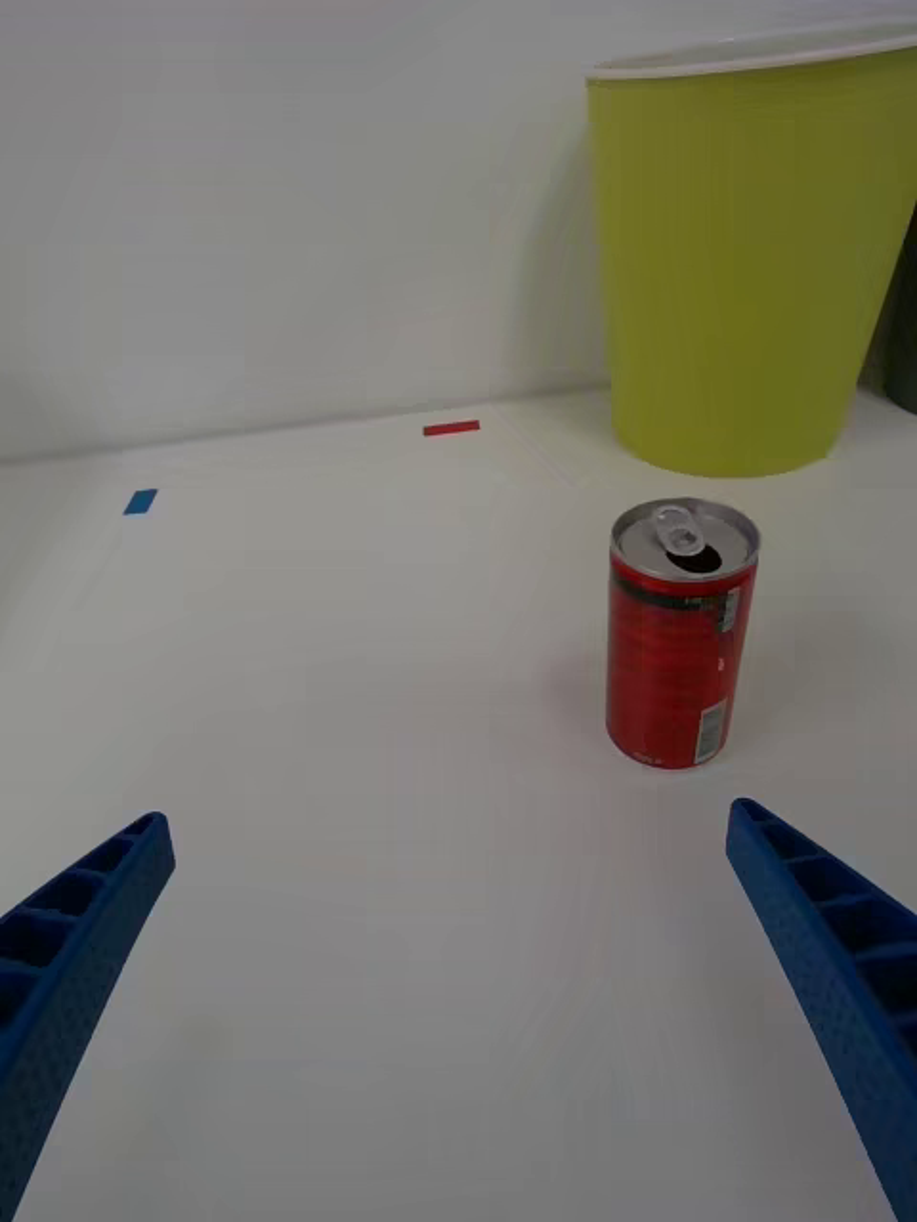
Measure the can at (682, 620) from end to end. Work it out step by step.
Actual size: about 10.9 cm
Endpoints: (676, 768), (687, 499)
Size in the image = sqrt((687 - 676)^2 + (768 - 499)^2) = 269 px
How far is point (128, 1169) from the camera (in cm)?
21.1
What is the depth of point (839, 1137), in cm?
19.9
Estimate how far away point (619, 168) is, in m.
0.415
